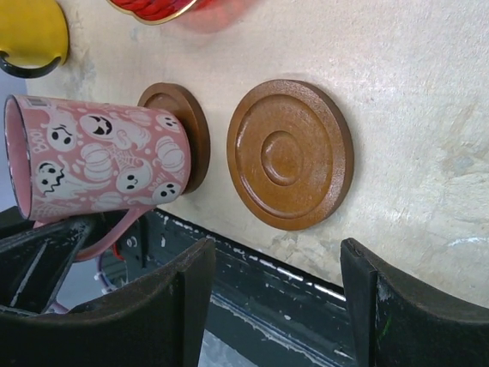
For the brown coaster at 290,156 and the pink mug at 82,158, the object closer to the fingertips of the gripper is the brown coaster.
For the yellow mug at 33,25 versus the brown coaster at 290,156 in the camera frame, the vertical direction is up.
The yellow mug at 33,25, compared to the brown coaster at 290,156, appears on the left side in the image.
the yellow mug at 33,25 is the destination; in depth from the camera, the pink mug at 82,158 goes farther
